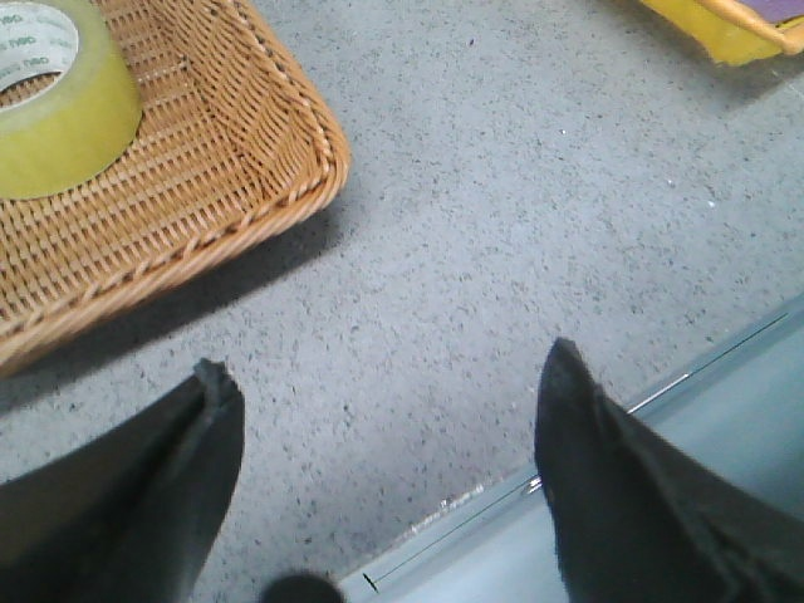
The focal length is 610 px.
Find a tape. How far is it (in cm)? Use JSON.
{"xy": [63, 135], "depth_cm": 30.6}
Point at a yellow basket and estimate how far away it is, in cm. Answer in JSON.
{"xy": [735, 37], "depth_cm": 34.9}
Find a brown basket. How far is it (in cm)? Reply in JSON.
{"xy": [239, 153], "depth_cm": 35.1}
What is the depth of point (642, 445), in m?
0.084
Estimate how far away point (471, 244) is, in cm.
33.6
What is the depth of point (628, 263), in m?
0.330
